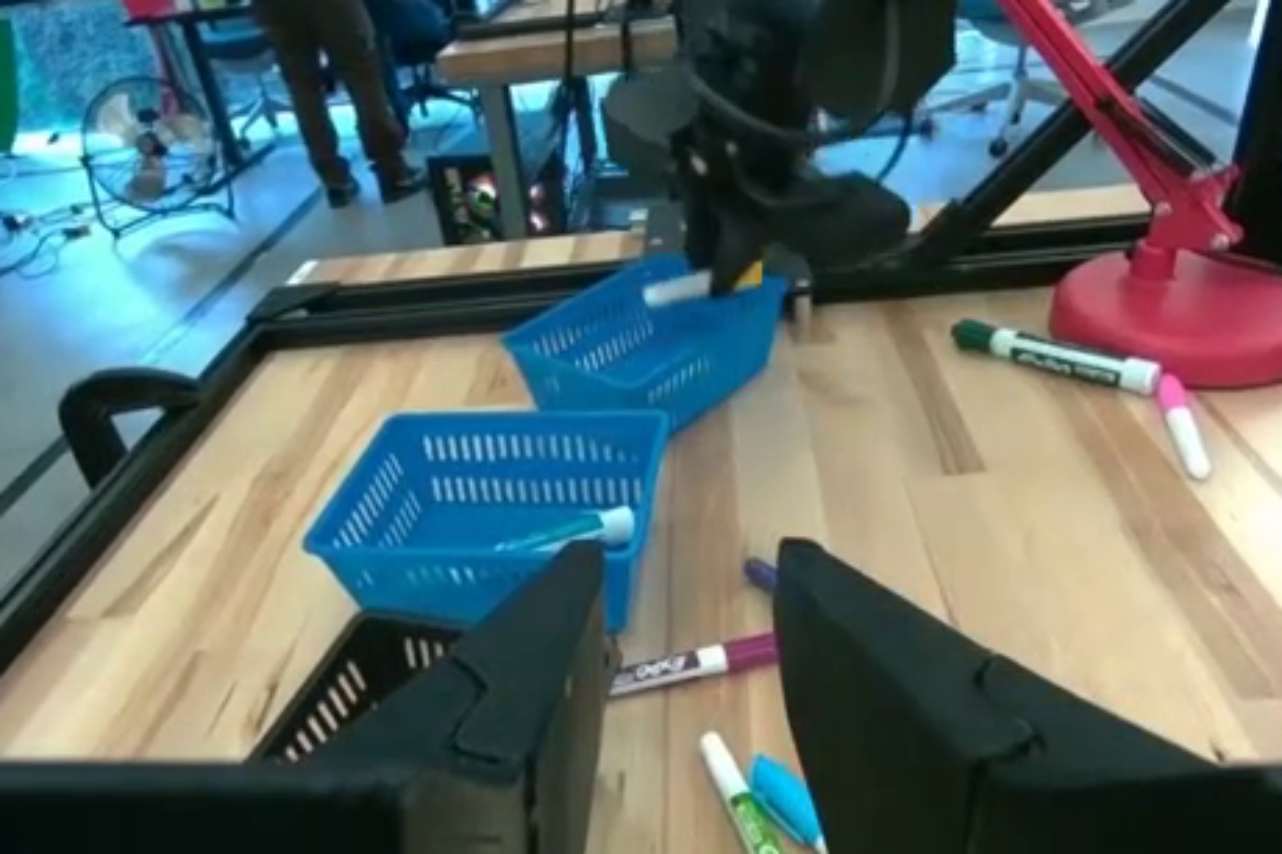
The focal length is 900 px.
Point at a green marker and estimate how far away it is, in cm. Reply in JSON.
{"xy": [1080, 363], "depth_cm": 52.4}
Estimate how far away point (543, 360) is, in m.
0.533
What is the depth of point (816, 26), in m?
0.340
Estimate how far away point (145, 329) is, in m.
3.101
